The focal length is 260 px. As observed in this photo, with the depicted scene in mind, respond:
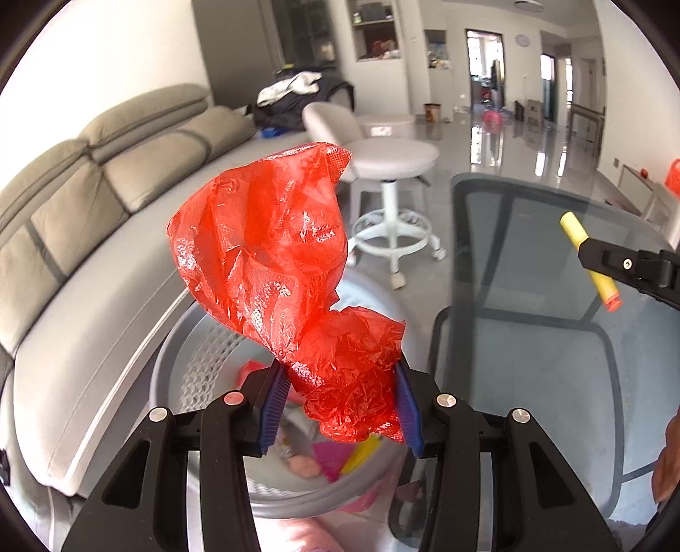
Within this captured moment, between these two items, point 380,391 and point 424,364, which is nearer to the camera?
point 380,391

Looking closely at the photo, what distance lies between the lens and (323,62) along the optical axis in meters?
1.387

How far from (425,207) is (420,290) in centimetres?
45.7

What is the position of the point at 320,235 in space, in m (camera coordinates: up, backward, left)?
(0.022, -0.114, 0.009)

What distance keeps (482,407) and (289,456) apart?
1.010 feet

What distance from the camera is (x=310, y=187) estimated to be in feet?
0.390

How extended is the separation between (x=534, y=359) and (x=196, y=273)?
0.893 ft

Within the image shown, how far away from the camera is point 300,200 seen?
11.5 centimetres

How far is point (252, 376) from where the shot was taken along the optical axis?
0.089 m

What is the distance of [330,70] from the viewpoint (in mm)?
1508

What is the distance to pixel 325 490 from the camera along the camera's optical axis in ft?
0.412

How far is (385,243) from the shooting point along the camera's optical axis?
0.940m

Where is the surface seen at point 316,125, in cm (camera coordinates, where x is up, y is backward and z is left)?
(40.3, -57.1, 5.9)

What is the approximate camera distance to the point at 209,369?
11.16 inches

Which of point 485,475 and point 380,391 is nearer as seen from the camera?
point 380,391

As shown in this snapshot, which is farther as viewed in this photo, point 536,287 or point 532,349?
point 536,287

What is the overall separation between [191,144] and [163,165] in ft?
0.517

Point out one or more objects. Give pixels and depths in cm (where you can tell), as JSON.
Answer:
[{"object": "grey perforated bin", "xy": [204, 361], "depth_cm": 27.7}, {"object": "grey sofa", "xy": [106, 204]}, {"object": "crumpled red plastic bag", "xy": [276, 263], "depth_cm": 9.8}, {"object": "white swivel stool", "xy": [395, 170], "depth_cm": 62.6}]
